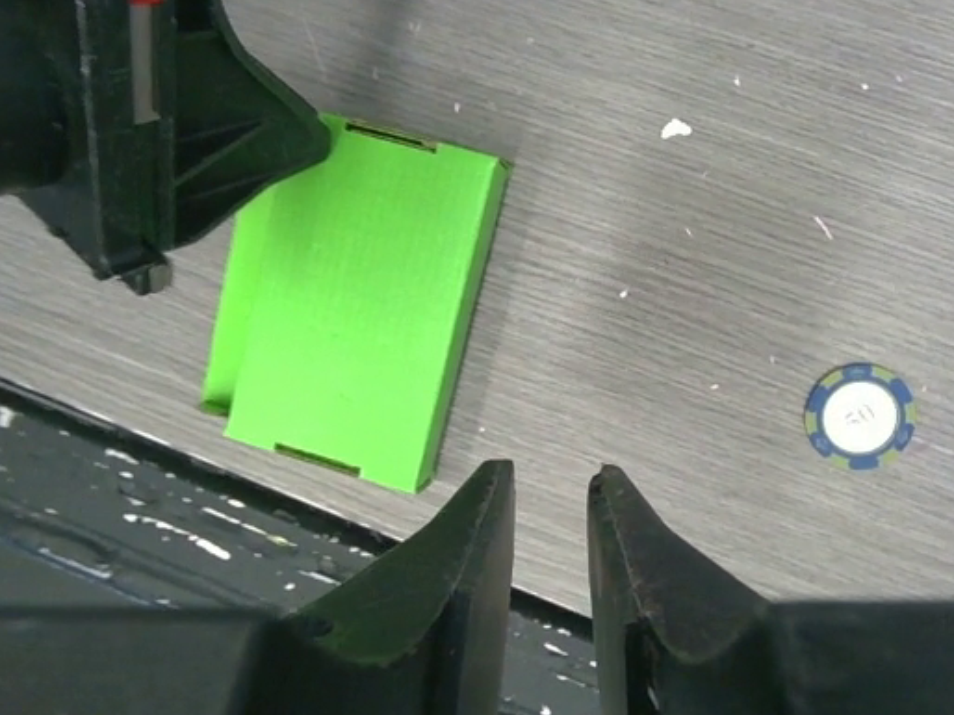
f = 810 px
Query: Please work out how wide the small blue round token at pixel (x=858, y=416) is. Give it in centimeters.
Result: 4.0 cm
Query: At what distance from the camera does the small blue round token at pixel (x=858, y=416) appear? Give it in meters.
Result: 0.299 m
